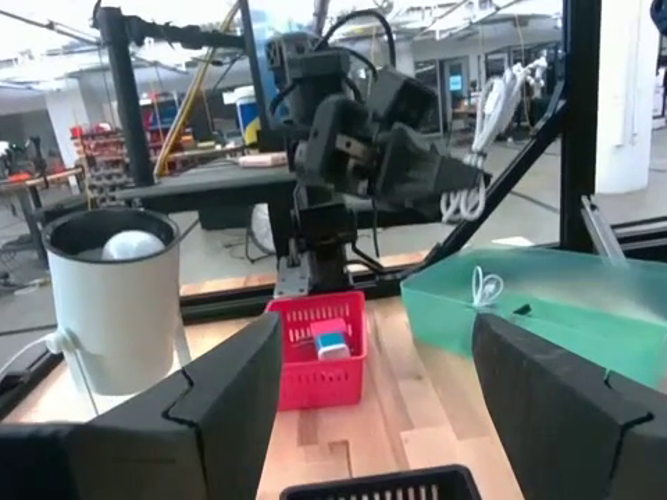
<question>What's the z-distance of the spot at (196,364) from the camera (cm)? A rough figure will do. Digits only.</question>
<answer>8</answer>
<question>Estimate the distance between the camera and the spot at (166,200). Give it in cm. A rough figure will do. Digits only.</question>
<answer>99</answer>
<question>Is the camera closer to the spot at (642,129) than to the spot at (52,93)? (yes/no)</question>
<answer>Yes.</answer>
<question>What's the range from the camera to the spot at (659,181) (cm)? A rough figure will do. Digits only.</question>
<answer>372</answer>
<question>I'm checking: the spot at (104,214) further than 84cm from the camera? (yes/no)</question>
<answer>No.</answer>
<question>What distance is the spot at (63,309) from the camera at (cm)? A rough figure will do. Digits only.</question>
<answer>37</answer>
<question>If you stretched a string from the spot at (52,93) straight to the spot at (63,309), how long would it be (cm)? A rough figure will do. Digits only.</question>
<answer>465</answer>
